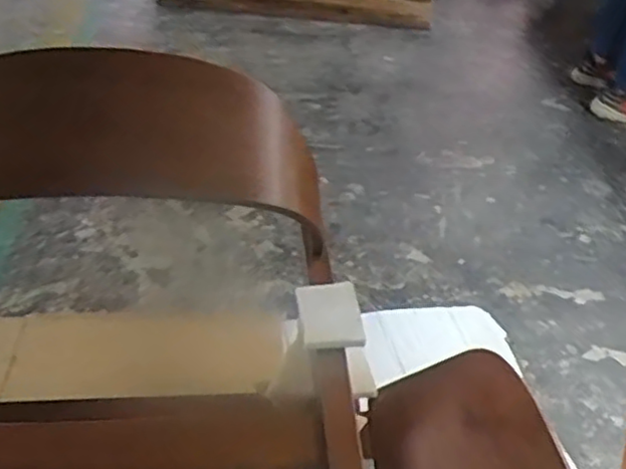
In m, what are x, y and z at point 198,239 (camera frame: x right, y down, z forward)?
(-0.232, 0.010, 1.444)

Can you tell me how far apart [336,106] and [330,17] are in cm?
74.6

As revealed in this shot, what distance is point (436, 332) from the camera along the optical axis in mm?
1097

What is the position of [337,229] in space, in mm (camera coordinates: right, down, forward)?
(52, -11, 1518)

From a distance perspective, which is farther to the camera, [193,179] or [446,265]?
[446,265]

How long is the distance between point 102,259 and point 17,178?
72.5 centimetres

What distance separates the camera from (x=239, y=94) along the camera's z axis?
81.7cm

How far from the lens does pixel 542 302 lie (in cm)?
138.3

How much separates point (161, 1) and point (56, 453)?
216.8 cm

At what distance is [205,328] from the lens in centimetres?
108.1

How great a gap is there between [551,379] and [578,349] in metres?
0.112

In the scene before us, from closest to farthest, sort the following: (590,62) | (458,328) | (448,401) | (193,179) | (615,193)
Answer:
(448,401), (193,179), (458,328), (615,193), (590,62)

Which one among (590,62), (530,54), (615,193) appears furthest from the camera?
(530,54)

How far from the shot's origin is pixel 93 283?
1.329 meters

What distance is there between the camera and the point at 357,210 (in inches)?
62.21

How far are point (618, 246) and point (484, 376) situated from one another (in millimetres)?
1022

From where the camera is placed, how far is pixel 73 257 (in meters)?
1.405

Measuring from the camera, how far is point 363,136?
196.4 centimetres

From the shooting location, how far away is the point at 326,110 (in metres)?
2.038

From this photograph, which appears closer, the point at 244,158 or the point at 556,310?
the point at 244,158

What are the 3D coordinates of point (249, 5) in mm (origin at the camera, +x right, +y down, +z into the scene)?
(-226, -821, 2563)

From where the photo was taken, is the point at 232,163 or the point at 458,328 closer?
the point at 232,163

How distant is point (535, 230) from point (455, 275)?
0.952 feet
